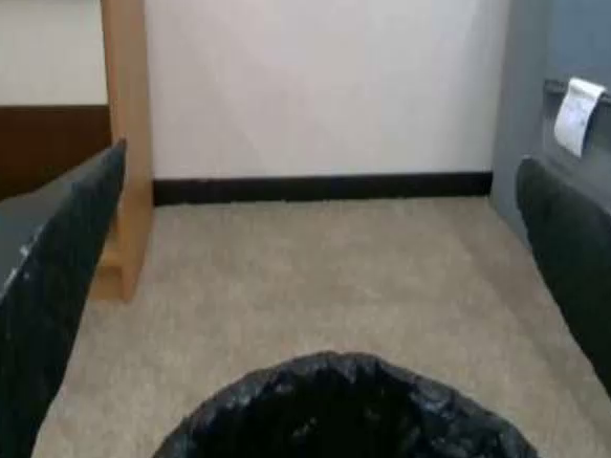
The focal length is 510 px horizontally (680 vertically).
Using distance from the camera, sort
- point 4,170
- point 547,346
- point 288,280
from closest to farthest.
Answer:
point 547,346, point 288,280, point 4,170

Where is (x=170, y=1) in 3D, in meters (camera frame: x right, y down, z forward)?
(-0.290, -0.368, 1.068)

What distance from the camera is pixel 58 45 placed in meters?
0.757

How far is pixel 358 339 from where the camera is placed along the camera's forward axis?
2.853 feet

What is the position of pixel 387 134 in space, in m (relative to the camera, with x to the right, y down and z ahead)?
(0.196, -0.171, 1.229)

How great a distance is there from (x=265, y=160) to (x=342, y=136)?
186 mm

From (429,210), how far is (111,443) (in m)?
0.820

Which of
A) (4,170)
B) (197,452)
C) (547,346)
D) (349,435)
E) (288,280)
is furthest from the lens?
(4,170)

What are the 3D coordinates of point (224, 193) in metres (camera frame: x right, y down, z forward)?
(-0.190, -0.066, 1.213)

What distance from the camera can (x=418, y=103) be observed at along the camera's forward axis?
3.987ft

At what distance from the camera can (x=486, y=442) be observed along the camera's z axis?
1.121 ft

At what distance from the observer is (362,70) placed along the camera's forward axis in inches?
46.09

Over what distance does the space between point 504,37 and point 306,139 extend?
0.494 metres

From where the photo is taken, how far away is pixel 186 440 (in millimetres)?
321

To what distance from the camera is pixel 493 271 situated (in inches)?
41.37

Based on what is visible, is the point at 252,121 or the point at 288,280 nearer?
the point at 288,280

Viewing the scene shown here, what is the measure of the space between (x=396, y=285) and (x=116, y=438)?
538 millimetres

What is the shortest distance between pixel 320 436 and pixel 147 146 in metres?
0.831

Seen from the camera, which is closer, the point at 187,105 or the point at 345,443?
the point at 345,443

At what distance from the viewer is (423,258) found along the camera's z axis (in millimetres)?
1070

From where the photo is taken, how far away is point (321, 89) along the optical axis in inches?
46.12

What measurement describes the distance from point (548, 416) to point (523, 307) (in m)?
0.226

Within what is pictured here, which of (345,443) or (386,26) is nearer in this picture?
(345,443)
